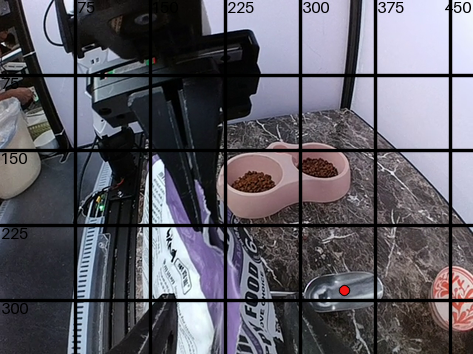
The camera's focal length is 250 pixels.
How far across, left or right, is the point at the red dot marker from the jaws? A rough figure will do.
16 centimetres right.
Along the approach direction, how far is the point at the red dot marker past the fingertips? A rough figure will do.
~15 centimetres.
